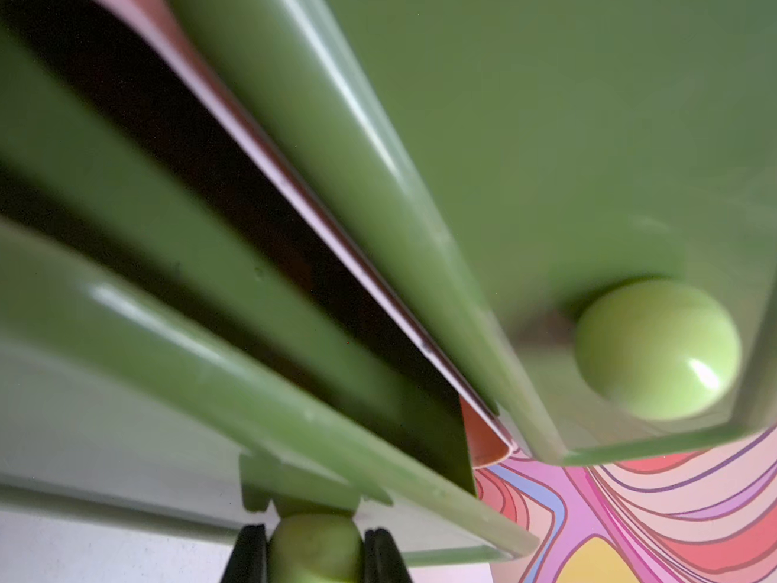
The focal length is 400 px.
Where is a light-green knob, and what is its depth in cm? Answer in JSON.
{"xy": [655, 336], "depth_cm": 6.4}
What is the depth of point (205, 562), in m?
0.19
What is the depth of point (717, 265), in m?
0.06
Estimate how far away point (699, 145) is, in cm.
4.5
